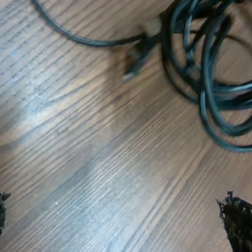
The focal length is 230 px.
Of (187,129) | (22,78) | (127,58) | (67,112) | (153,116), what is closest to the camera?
(22,78)

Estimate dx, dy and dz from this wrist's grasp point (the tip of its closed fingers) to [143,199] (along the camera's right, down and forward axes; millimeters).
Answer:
(26, 54, 177)

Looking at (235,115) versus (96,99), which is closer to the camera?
(96,99)

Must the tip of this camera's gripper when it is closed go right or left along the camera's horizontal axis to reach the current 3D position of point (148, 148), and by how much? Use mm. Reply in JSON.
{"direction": "right", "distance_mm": 30}

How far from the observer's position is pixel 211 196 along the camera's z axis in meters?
0.327

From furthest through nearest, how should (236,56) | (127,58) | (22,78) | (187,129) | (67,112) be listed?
(236,56) → (187,129) → (127,58) → (67,112) → (22,78)

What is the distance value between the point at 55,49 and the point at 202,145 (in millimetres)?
222

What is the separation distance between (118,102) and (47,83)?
77mm

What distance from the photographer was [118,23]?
0.804 ft

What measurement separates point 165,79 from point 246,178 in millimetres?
217

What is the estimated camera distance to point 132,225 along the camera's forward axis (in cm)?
26.6

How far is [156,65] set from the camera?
271 millimetres

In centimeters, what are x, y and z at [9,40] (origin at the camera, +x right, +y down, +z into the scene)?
(-10.3, -7.6, 19.6)

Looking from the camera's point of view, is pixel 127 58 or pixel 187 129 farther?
pixel 187 129

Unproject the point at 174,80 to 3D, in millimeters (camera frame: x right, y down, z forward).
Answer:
(60, -56, 285)

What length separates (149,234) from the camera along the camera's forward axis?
11.02 inches

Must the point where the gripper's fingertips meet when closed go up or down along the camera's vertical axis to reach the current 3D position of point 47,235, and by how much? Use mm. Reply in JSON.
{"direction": "down", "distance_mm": 74}

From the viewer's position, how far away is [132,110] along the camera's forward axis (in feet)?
0.847

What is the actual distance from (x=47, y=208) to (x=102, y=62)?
0.514ft

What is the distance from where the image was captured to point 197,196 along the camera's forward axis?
0.314 meters

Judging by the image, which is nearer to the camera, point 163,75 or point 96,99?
point 96,99

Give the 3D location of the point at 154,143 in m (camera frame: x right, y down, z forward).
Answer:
(0.034, 0.021, 0.275)

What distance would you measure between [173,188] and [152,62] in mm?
158

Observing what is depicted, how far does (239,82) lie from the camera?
1.127ft

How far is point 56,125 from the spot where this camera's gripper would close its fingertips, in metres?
0.144

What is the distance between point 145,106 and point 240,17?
210 mm

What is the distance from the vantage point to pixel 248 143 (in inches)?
14.16
